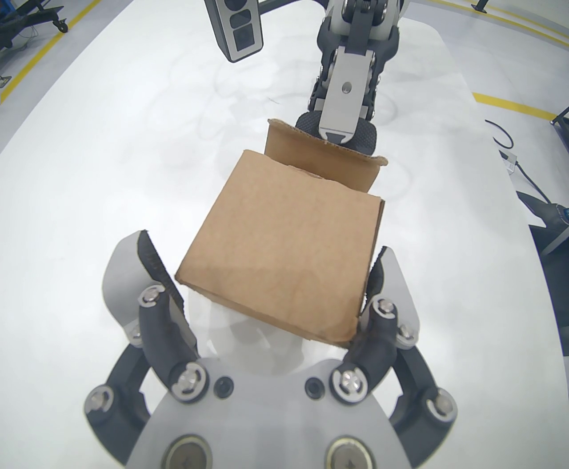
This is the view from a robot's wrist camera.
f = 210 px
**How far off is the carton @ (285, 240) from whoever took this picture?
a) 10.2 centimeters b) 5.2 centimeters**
a

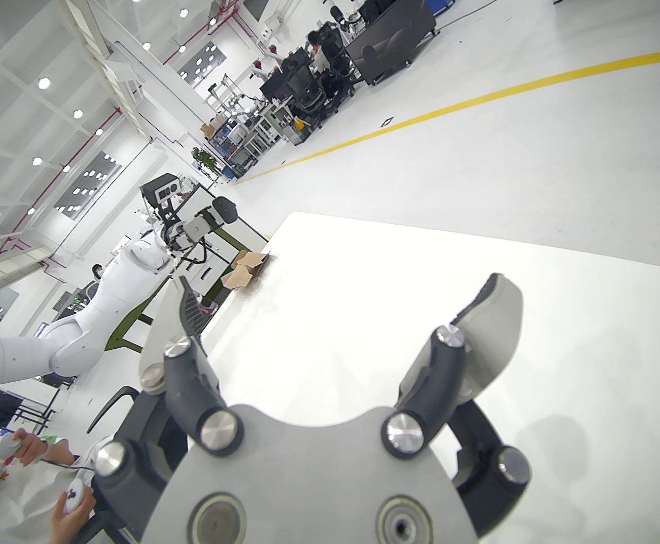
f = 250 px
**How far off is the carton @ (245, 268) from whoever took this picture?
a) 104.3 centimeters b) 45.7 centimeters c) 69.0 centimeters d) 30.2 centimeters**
c

